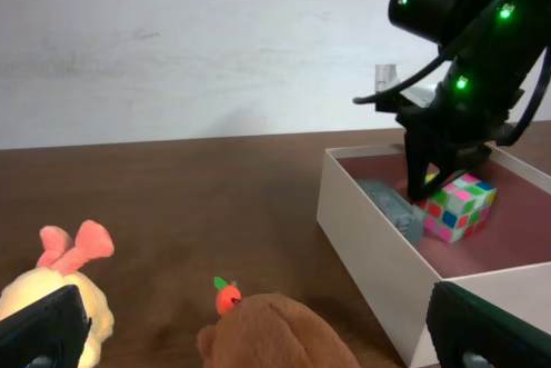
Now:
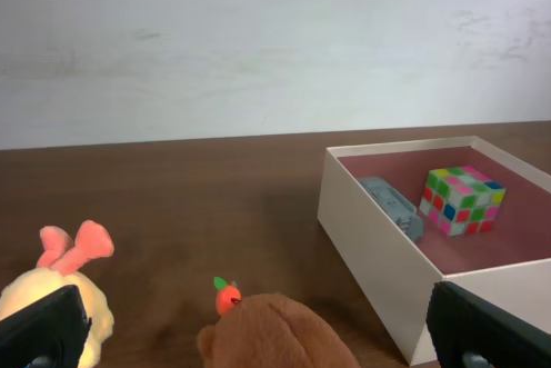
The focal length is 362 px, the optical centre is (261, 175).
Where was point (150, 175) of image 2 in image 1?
[150, 174]
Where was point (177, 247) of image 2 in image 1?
[176, 247]
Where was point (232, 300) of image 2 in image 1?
[232, 300]
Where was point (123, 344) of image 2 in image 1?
[123, 343]
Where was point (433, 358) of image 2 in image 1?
[434, 360]
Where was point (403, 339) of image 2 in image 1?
[402, 340]
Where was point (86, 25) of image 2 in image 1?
[86, 24]
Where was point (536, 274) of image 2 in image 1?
[534, 275]
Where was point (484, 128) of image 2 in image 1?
hidden
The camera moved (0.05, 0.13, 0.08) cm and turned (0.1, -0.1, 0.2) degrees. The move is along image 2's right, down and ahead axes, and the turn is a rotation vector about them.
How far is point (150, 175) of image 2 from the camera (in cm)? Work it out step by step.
In image 1: (150, 174)
Lens distortion: small
Corrected for the turn = (150, 174) rotated by (-0.1, 0.1, -0.2) degrees = (151, 175)
Disparity in x = 151 − 150 = 1 px, too small to triangulate
Depth ≈ 51.2 cm
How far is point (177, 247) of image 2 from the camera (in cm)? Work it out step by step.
In image 1: (176, 247)
Lens distortion: small
Corrected for the turn = (176, 247) rotated by (-0.1, 0.1, -0.2) degrees = (177, 248)
Disparity in y = 248 − 247 = 1 px, too small to triangulate
Depth ≈ 38.0 cm
